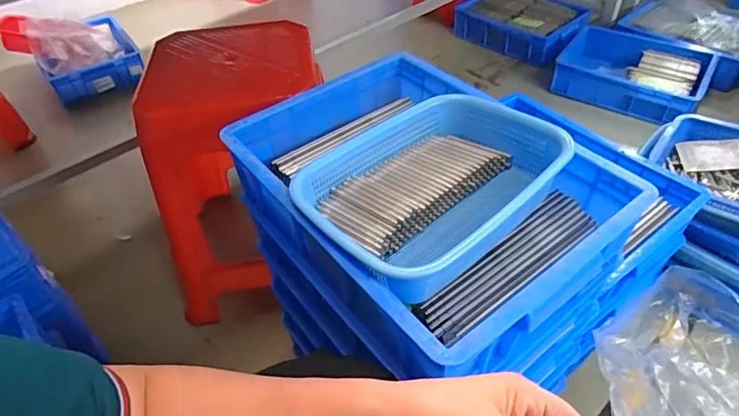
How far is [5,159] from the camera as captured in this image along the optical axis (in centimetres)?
133.9

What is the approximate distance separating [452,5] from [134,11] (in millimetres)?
1335

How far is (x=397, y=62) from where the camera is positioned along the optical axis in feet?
2.263

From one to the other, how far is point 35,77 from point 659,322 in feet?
6.081

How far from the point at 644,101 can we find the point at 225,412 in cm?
143.1

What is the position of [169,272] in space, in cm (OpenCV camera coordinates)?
(-46.3, 14.8, 111.4)

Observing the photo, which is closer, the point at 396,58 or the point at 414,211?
the point at 414,211

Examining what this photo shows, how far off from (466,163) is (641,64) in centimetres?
122.0

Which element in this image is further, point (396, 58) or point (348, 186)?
point (396, 58)

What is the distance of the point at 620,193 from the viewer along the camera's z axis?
51.9 centimetres

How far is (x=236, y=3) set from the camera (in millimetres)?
2109

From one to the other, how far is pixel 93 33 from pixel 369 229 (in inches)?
59.88

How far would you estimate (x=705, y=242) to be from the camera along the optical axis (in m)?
0.832

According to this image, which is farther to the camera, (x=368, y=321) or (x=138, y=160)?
(x=138, y=160)

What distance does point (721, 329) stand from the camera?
868mm

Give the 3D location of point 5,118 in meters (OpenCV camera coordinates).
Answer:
(-1.007, -0.248, 1.332)

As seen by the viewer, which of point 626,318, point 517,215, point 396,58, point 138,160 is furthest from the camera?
point 138,160

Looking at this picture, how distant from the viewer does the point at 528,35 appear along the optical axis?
1626mm

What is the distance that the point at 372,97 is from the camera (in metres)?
0.699

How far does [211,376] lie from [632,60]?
1687 millimetres

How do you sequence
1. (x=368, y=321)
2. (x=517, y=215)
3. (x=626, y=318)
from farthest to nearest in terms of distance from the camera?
(x=626, y=318)
(x=517, y=215)
(x=368, y=321)

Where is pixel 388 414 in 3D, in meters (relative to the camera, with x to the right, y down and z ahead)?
(0.012, 0.127, 0.296)

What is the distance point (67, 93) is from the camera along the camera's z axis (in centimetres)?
149.8
